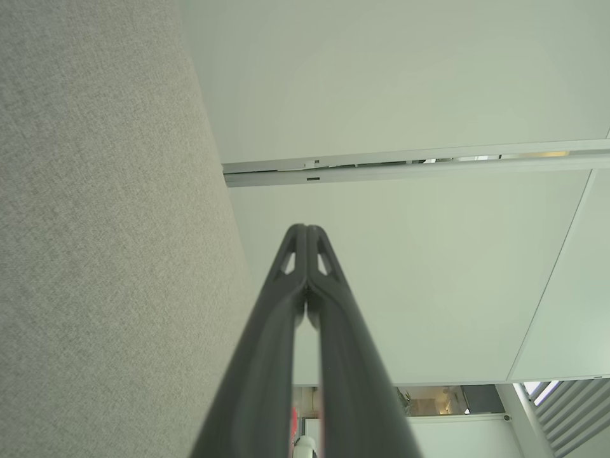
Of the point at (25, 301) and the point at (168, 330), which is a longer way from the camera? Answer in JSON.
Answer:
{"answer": "point at (168, 330)"}
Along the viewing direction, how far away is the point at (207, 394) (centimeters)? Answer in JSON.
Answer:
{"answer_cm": 34.7}
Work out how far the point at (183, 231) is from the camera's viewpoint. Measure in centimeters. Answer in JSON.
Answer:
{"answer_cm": 30.6}
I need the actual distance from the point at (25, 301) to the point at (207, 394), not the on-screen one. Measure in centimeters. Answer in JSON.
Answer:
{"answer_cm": 25.2}
